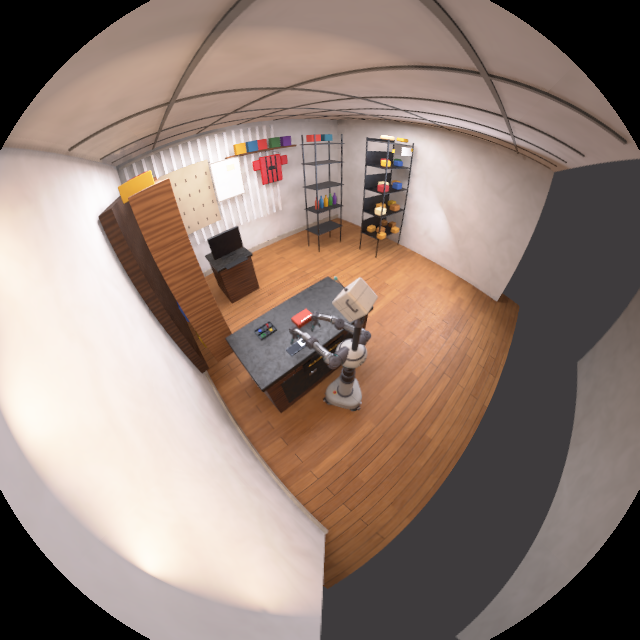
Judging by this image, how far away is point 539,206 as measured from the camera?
194.0 cm

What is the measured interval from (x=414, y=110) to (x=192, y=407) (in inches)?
140.11

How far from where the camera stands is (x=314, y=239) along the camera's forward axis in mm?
5125

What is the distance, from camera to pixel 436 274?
4144 millimetres

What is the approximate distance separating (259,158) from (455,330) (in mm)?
4800

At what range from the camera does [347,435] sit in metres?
2.228

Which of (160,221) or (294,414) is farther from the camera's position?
(294,414)

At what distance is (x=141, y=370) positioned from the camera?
81.7 cm

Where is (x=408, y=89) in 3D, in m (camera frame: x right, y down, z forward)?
(0.588, -1.532, 0.770)

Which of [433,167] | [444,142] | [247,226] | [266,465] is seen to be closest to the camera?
[266,465]

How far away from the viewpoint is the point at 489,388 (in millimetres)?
2414

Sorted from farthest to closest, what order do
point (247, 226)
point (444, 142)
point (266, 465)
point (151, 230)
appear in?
point (247, 226) → point (444, 142) → point (266, 465) → point (151, 230)

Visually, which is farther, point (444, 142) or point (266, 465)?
point (444, 142)

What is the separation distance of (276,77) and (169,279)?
169.9cm

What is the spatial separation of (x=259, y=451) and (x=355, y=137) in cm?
635.0

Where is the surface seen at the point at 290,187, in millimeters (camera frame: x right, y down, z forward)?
(-695, -3122, 4459)

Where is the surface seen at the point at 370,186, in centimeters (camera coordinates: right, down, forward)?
(101.6, -268.6, 374.4)

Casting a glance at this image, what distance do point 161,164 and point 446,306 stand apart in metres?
5.681

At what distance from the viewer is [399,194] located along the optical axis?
4.142 meters

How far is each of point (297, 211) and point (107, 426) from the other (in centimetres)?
558.8

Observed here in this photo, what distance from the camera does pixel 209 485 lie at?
2.239ft

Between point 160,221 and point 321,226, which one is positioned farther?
point 321,226

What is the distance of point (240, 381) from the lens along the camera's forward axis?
106.60 inches
